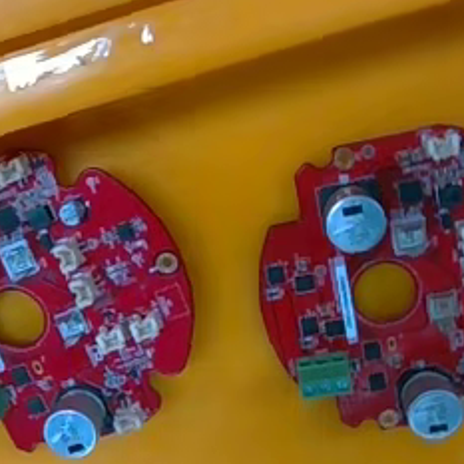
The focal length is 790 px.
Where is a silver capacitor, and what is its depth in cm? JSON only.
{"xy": [431, 405], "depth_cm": 23.0}
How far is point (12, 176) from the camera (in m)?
0.22
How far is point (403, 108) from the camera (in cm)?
22.7
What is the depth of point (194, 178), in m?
0.23
